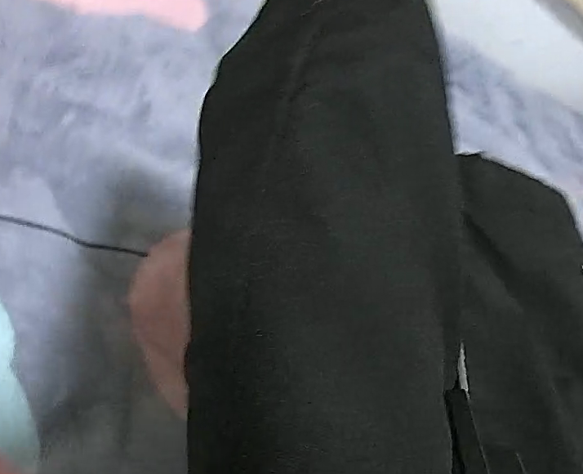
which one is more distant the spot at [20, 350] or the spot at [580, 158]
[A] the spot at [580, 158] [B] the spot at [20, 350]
A
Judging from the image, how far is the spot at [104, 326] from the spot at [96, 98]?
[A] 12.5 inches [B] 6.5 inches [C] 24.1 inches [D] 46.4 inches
B
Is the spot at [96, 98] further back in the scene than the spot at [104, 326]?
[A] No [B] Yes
B
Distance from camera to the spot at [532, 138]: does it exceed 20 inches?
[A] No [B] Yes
B
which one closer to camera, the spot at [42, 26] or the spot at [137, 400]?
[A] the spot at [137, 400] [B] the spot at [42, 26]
A
